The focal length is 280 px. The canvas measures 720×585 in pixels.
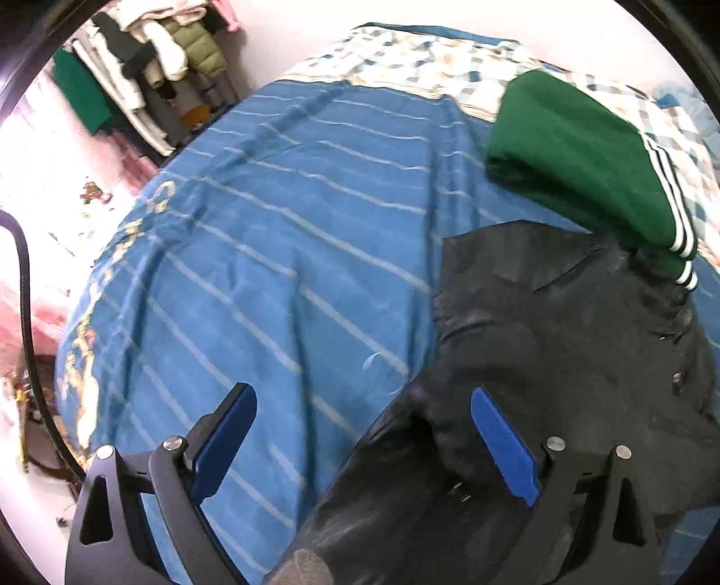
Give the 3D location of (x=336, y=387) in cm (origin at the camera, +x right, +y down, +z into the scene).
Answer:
(-2.4, 7.1, 22.9)

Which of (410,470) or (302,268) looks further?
(302,268)

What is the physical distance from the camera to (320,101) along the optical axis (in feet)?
1.441

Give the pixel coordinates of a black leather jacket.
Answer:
[563, 333]

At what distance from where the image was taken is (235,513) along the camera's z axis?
0.187 m

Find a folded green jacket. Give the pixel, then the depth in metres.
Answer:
(581, 158), 0.248 metres

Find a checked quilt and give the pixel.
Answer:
[432, 59]

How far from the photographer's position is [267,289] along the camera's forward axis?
0.279m

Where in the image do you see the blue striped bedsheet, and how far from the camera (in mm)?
[279, 252], 294 mm

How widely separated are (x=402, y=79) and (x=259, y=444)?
0.741m

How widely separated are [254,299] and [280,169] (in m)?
0.205

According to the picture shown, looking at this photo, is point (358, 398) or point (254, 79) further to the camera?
point (254, 79)

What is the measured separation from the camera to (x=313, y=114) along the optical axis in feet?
1.398

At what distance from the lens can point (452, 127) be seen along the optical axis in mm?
355

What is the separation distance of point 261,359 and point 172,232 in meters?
0.269

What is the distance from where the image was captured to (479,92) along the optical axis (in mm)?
450

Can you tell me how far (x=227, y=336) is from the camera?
265mm

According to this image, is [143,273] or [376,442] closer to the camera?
[376,442]

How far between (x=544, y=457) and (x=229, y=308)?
0.298m

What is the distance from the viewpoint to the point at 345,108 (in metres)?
0.423

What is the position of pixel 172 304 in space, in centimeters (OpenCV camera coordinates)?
(-24.4, 0.1, 29.3)
